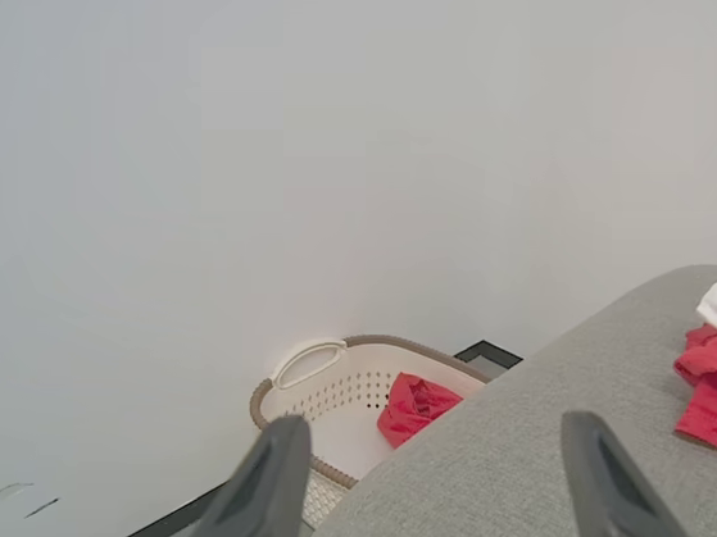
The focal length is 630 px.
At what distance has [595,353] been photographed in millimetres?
371

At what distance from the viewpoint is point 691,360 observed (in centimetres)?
31.2

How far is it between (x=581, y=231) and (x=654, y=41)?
253 mm

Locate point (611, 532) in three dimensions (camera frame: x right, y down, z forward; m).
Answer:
(0.031, 0.033, 0.073)

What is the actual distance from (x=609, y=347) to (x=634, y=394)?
50 millimetres

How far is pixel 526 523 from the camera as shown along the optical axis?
0.262 meters

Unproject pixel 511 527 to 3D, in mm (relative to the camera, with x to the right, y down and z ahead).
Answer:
(66, 114, 262)

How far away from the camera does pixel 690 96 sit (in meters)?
0.679

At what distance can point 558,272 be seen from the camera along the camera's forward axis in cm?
88.3

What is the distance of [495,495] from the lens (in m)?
0.279

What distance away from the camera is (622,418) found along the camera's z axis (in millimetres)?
312

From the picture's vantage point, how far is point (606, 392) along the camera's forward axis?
0.332 metres

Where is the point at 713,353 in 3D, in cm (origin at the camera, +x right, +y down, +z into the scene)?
(18.6, 4.4, 30.9)

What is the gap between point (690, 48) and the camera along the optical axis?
666 millimetres
